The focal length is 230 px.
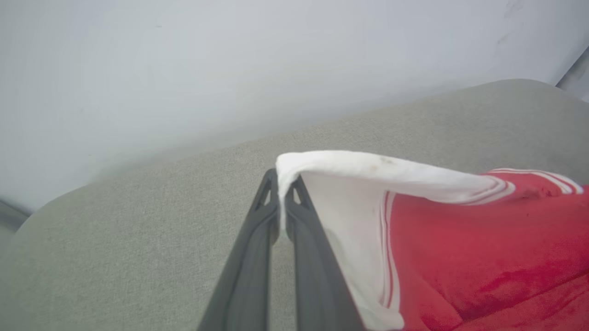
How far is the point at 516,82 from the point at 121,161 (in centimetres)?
95.8

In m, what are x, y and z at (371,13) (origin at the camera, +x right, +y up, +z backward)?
(0.161, 0.299, -0.459)

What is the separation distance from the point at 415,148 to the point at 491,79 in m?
0.61

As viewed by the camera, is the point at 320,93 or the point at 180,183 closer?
the point at 180,183

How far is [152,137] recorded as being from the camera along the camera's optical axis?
51.2 centimetres

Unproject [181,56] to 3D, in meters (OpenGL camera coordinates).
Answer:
(-0.206, 0.189, -0.415)

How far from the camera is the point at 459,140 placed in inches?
14.40

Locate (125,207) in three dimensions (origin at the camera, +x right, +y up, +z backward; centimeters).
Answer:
(-24.7, -7.3, -32.8)

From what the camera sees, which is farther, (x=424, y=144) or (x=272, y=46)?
(x=272, y=46)

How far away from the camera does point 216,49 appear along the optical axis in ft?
1.39

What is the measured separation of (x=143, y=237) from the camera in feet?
0.95

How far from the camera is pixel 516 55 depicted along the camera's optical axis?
66.1 cm

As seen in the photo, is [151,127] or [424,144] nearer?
[424,144]

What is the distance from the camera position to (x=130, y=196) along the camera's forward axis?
34.3 cm

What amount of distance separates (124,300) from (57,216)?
0.21m

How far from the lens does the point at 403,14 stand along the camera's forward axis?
1.570 feet

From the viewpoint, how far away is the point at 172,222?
0.30 meters

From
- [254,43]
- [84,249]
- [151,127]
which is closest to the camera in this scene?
[84,249]

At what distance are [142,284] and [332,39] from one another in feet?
1.71

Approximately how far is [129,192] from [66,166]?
1.017ft

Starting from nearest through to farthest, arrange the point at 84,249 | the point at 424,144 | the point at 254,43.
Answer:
the point at 84,249 < the point at 424,144 < the point at 254,43

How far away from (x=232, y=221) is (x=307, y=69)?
1.205 feet

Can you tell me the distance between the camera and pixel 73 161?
1.641 ft
